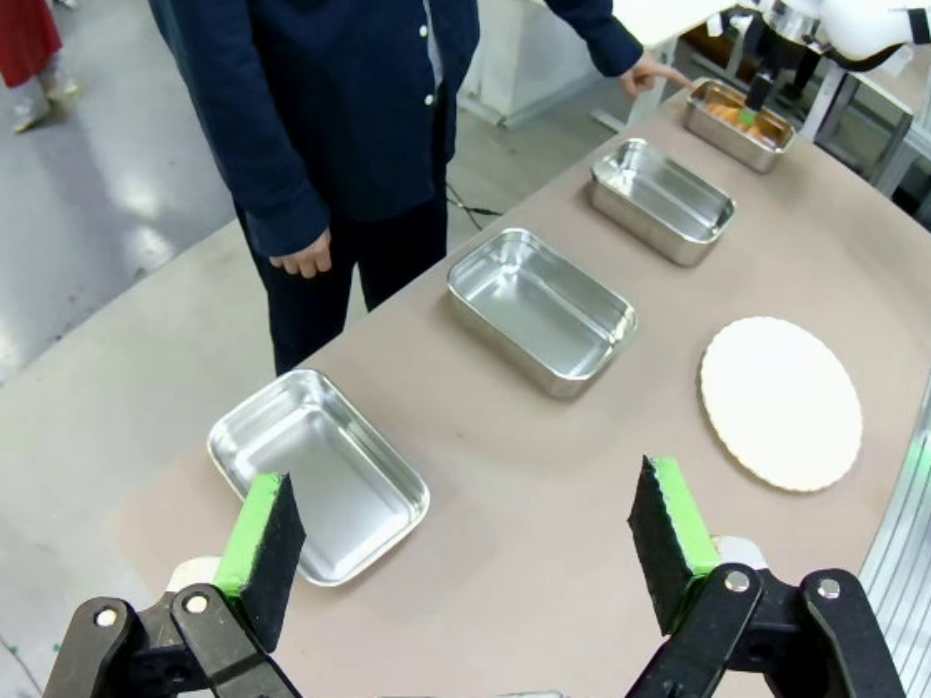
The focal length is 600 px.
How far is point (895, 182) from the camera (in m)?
1.521
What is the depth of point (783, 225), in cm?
80.2
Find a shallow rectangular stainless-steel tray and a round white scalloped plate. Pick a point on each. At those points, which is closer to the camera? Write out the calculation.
Shallow rectangular stainless-steel tray: pixel (358, 495), depth ≈ 55.5 cm
Round white scalloped plate: pixel (781, 400), depth ≈ 61.8 cm
Compare the depths: 55.5 < 61.8
Closer to the camera: shallow rectangular stainless-steel tray
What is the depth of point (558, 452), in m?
0.589
